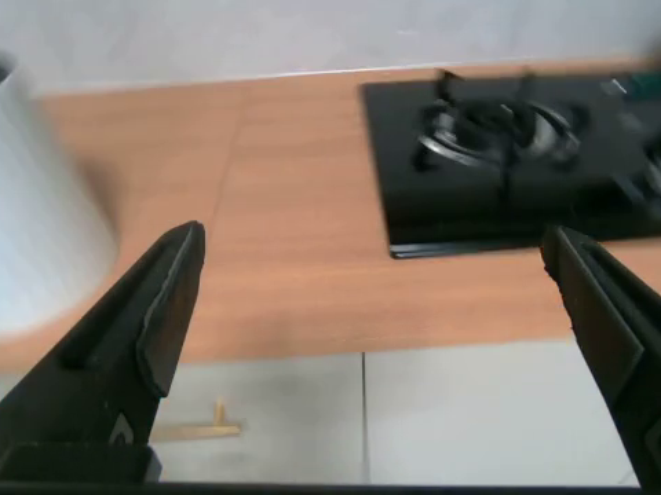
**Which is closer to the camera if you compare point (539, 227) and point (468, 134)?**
point (539, 227)

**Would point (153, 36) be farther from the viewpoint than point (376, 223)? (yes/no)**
Yes

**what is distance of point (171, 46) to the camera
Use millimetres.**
761

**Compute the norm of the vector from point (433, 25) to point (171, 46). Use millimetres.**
442

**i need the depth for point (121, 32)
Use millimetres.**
744

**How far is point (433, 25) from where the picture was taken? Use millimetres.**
751

